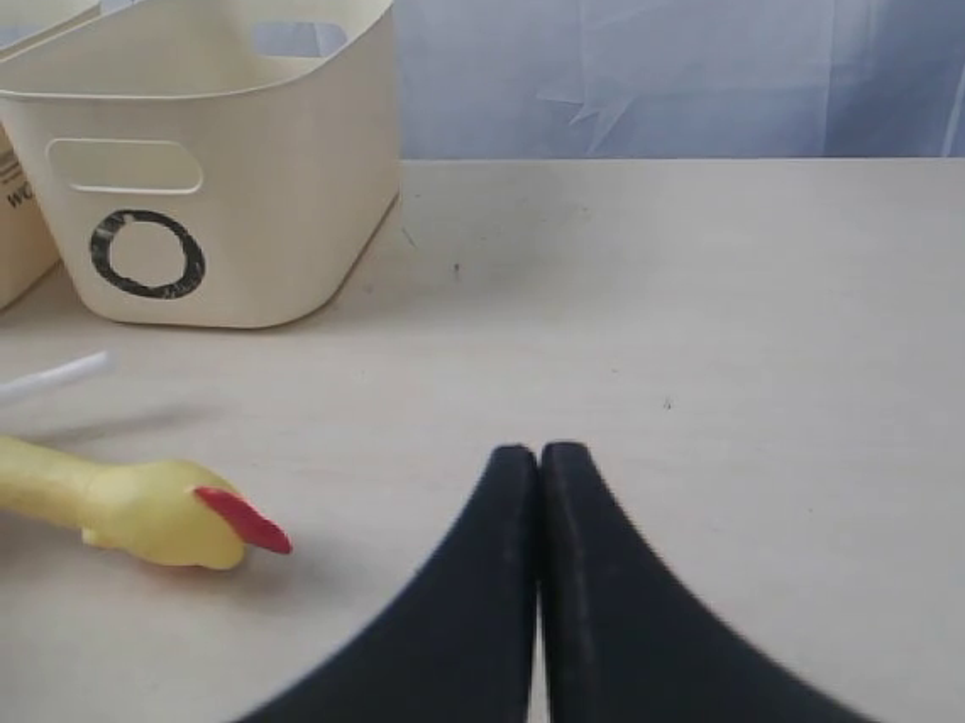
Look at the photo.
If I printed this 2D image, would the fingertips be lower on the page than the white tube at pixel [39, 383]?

yes

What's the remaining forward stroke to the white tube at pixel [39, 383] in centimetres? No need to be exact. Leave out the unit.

27

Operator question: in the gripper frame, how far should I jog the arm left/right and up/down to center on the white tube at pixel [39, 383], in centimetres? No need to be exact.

left: 24, down: 12

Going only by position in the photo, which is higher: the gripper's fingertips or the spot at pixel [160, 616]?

the gripper's fingertips

